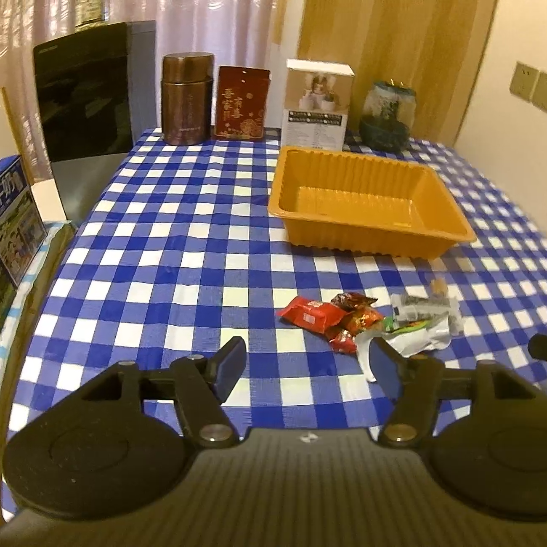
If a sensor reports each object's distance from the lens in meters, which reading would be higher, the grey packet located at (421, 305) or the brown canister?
The brown canister

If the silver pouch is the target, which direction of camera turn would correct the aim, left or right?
Right

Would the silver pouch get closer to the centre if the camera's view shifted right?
Yes

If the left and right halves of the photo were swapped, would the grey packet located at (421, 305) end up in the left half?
Yes

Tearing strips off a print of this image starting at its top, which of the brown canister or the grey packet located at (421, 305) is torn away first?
The brown canister

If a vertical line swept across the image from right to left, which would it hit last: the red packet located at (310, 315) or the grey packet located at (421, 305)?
The red packet

